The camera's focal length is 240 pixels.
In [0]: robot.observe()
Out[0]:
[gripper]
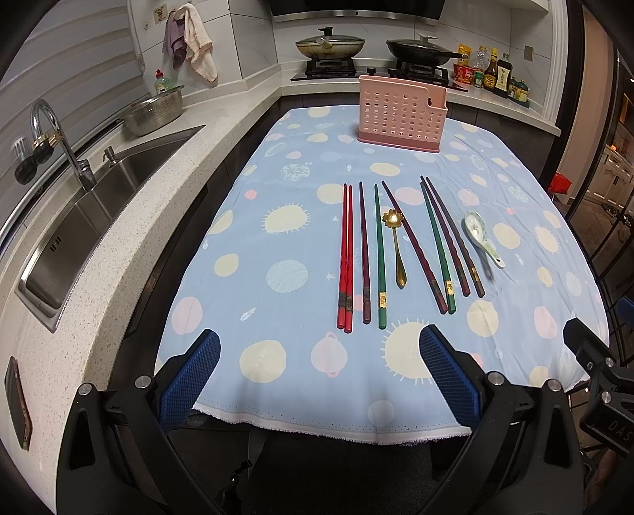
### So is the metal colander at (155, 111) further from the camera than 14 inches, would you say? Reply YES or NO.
YES.

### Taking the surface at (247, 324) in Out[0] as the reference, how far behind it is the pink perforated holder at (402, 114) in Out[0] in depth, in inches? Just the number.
6.5

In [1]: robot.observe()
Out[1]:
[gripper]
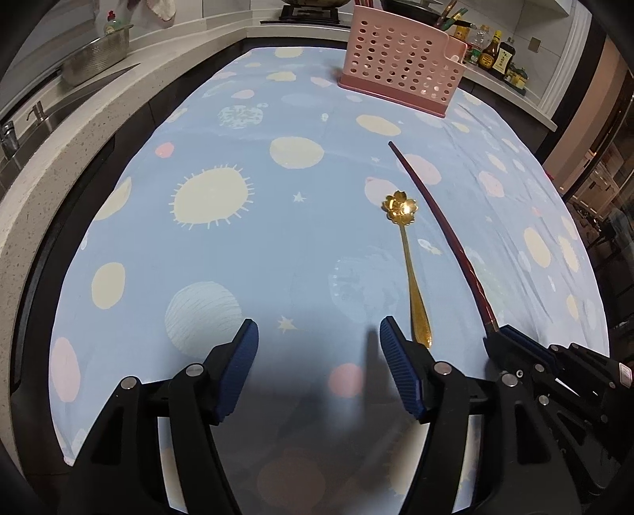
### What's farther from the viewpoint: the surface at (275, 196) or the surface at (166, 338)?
surface at (275, 196)

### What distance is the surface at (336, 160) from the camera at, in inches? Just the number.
8.1

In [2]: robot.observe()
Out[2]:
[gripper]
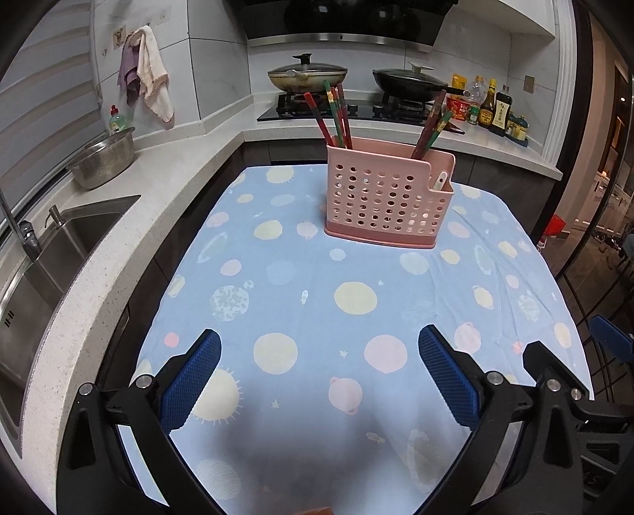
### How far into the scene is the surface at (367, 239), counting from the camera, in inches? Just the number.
14.7

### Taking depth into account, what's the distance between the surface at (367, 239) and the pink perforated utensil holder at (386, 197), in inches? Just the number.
3.1

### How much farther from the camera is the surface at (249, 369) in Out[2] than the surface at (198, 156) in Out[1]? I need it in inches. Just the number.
1.7

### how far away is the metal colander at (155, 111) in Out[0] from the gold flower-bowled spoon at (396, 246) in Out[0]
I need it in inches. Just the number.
33.3

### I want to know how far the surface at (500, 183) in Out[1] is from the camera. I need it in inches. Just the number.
9.4

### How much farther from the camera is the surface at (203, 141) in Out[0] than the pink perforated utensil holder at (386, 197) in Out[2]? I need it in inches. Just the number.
4.5

